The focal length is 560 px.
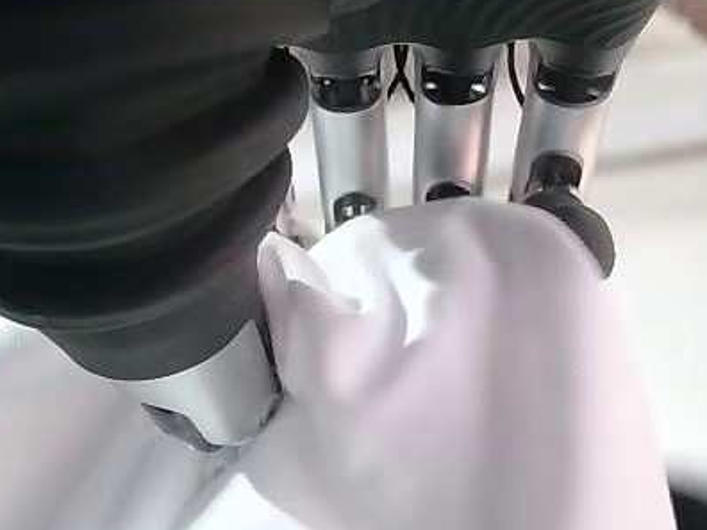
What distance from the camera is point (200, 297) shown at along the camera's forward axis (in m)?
0.075

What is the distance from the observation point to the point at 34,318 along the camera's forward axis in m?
0.067

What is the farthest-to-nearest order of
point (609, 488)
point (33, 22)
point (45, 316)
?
1. point (609, 488)
2. point (45, 316)
3. point (33, 22)

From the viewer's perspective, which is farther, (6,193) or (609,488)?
(609,488)

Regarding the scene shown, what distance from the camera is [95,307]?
66 millimetres

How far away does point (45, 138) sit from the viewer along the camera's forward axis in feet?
0.164

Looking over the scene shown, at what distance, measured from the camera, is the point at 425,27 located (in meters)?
0.106

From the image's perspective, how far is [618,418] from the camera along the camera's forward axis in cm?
9.7

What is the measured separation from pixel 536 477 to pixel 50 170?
0.084 meters

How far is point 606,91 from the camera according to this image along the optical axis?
5.24 inches

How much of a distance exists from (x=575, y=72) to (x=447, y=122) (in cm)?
3.1

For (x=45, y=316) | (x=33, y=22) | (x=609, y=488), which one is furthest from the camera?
(x=609, y=488)

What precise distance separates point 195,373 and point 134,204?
0.030m

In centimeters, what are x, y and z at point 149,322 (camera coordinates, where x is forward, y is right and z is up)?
(7.3, -2.6, -0.7)

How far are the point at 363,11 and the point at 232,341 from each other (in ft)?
0.205

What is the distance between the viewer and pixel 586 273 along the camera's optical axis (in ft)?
0.339

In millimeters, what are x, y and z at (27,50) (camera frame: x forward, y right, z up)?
(46, -25, 16)

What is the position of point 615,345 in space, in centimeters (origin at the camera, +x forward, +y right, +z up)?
(10.1, 4.9, -1.5)

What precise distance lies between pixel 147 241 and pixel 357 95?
0.080 meters

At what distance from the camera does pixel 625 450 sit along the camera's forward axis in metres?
0.096

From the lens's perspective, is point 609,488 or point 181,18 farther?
point 609,488

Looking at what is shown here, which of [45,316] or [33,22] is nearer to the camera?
[33,22]

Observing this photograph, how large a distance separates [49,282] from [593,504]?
0.087 meters
